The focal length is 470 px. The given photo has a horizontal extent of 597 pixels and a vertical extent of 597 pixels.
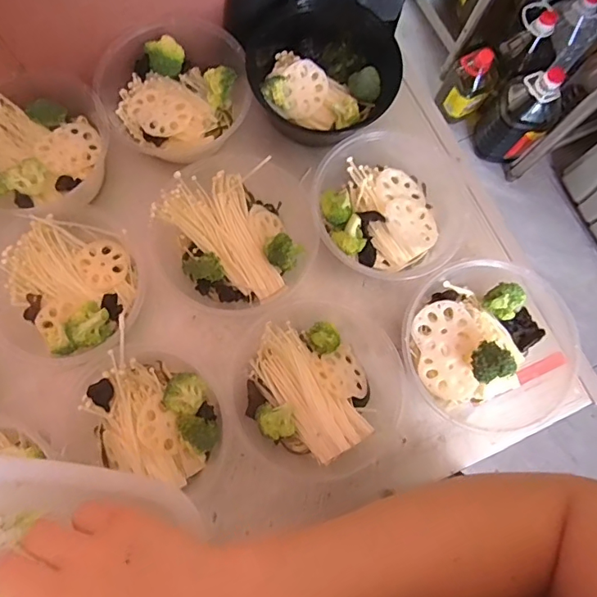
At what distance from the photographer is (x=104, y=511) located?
278mm

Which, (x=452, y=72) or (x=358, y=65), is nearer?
(x=358, y=65)

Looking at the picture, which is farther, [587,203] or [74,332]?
[587,203]

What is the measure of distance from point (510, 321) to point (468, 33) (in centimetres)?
131.1

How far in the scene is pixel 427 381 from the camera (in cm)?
48.7

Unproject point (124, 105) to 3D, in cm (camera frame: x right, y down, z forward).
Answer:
(-19.6, -21.7, 52.0)

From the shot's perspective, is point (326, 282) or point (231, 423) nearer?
point (231, 423)

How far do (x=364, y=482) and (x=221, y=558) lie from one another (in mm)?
286

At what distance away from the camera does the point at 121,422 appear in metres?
0.443

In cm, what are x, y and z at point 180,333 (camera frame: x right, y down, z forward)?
(-13.1, 3.9, 51.9)

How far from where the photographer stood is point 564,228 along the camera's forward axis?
1.556 meters

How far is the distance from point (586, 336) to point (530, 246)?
0.325 m

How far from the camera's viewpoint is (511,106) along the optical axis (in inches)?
55.09

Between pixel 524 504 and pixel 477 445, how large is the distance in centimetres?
23.0

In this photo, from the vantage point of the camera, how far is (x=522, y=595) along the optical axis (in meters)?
0.267

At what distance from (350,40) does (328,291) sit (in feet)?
0.975

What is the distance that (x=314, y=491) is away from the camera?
0.501m

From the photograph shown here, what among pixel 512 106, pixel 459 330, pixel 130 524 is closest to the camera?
pixel 130 524

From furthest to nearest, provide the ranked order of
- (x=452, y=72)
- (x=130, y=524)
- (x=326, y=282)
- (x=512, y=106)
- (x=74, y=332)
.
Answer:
(x=452, y=72) > (x=512, y=106) > (x=326, y=282) > (x=74, y=332) > (x=130, y=524)

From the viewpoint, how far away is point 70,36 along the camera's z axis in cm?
49.1

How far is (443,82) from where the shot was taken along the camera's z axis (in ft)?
5.325

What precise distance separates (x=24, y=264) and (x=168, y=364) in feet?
0.585

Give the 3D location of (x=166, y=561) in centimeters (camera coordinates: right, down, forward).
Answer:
(-7.0, 13.9, 24.9)
